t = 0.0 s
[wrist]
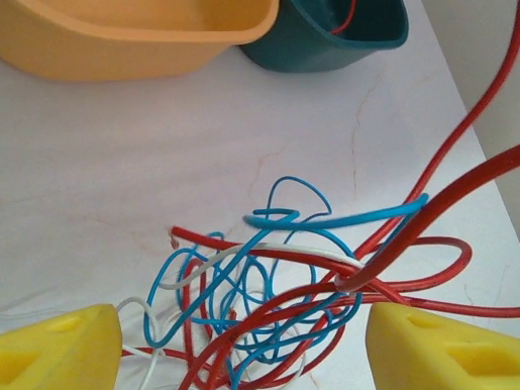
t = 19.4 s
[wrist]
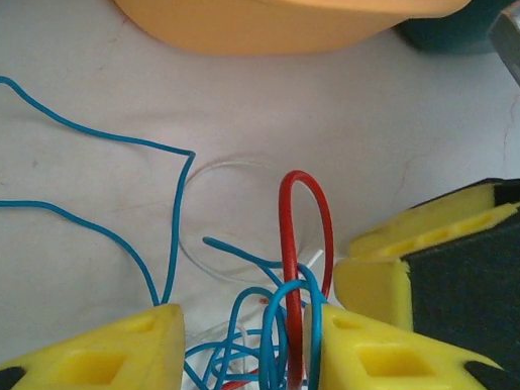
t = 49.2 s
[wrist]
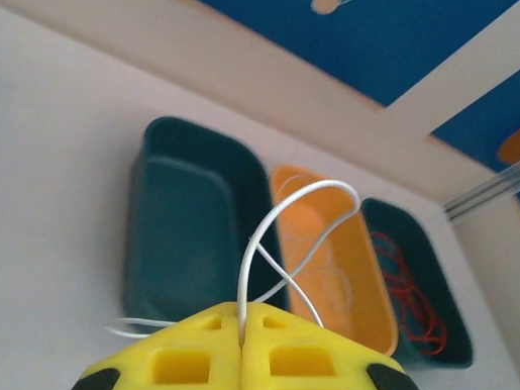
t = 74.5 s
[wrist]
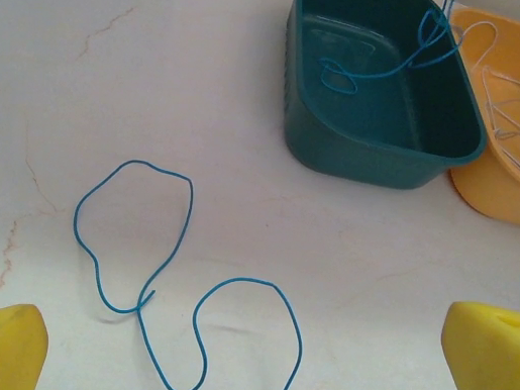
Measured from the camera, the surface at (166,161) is 12 inches away.
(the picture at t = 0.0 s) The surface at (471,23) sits 23 inches from the camera.
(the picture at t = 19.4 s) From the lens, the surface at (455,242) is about 4 inches away.
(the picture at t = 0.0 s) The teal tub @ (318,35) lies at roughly 10 inches from the camera.
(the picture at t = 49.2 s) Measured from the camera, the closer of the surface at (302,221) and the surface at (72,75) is the surface at (72,75).
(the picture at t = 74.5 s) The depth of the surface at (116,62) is 13 inches.
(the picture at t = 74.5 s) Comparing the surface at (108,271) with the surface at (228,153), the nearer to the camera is the surface at (108,271).
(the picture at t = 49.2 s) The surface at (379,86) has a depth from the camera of 25 inches.
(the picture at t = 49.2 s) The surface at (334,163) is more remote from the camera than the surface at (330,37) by 7 inches.
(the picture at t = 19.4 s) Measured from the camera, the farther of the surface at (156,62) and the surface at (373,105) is the surface at (373,105).
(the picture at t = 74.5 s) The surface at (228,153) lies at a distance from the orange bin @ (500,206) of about 9 inches.
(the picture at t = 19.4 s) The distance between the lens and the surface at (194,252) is 6 inches.
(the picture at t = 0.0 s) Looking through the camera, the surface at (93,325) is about 3 inches away.
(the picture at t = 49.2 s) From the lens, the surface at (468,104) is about 28 inches away.
